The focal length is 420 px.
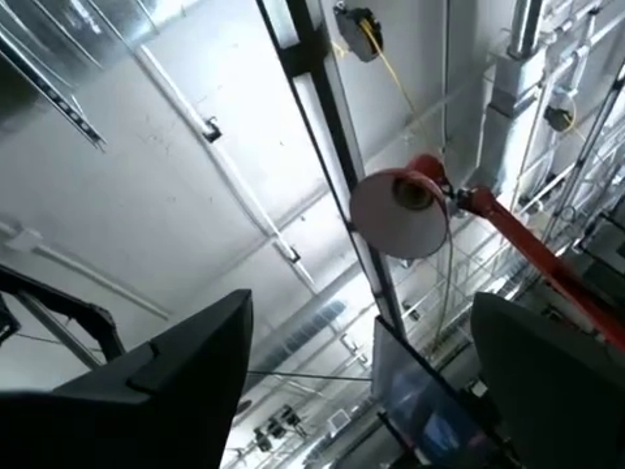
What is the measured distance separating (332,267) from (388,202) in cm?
351.5

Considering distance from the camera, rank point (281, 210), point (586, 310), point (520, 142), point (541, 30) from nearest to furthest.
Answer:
point (586, 310), point (281, 210), point (541, 30), point (520, 142)

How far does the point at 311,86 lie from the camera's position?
5.121 feet

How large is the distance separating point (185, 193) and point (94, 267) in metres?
0.678

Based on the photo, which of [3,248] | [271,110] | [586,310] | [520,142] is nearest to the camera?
[586,310]

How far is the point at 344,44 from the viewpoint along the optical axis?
2.656m

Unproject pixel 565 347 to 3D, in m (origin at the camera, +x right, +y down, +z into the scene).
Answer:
(0.044, 0.019, 0.071)

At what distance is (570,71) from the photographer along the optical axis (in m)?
4.424

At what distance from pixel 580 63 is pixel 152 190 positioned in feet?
14.374

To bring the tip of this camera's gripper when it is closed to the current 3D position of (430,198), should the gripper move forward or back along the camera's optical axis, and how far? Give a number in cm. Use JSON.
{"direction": "forward", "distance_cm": 41.2}

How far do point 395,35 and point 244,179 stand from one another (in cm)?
141.4

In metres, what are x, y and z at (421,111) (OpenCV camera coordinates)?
(0.928, -1.046, 3.560)

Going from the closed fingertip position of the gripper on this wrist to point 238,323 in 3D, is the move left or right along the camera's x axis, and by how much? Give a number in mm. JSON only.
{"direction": "left", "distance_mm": 30}

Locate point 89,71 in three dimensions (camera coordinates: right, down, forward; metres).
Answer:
(-0.836, -0.613, 1.600)

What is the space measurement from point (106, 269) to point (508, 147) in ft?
12.916

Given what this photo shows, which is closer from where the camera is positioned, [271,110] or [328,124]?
[328,124]

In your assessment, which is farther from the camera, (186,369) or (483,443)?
(483,443)

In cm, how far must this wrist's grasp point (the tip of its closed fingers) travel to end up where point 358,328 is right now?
485.1

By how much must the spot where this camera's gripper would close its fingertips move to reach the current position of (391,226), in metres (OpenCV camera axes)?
(0.087, -0.030, 0.425)

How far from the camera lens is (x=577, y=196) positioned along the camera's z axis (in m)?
5.755

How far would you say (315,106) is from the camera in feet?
5.408

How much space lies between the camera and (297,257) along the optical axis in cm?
358.1

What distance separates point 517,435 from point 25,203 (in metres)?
2.390

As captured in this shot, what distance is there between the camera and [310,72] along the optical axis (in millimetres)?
1514

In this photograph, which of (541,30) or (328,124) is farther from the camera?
(541,30)

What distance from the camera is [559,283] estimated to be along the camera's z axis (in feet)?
1.468

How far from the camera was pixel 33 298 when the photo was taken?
0.834m
